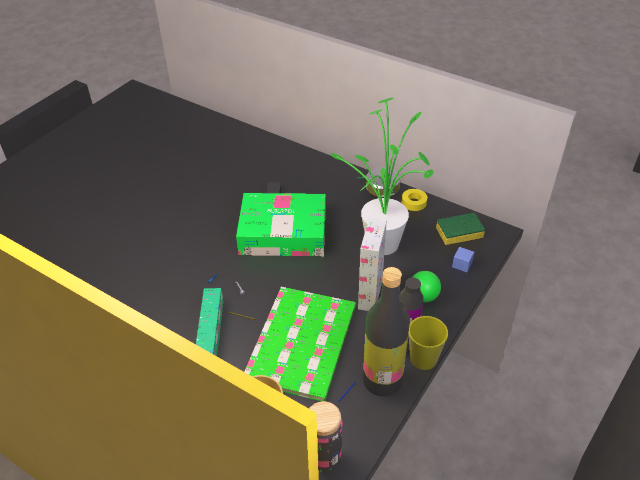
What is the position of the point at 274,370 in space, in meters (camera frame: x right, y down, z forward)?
(-0.088, 0.252, 1.317)

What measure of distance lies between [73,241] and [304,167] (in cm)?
60.1

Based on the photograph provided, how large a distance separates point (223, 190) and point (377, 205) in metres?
0.422

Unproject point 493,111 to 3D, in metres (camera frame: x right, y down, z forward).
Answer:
(0.420, -0.311, 1.650)

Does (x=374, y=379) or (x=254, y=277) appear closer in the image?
(x=374, y=379)

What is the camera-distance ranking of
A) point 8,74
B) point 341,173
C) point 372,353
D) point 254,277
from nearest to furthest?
point 372,353 → point 254,277 → point 341,173 → point 8,74

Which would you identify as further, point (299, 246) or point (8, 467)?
point (8, 467)

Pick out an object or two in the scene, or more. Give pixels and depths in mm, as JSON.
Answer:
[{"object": "cup", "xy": [426, 336], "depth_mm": 1343}]

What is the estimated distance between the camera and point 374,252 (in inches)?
51.63

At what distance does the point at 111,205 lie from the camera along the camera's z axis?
1.689 m

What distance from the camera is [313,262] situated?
1.541 m

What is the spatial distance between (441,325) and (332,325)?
22.5 cm

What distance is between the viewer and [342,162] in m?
1.799

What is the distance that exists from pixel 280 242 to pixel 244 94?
756 mm

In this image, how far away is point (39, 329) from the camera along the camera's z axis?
3.546 ft

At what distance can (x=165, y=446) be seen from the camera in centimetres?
108.6

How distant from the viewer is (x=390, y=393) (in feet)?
4.217

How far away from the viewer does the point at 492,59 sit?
144.68 inches
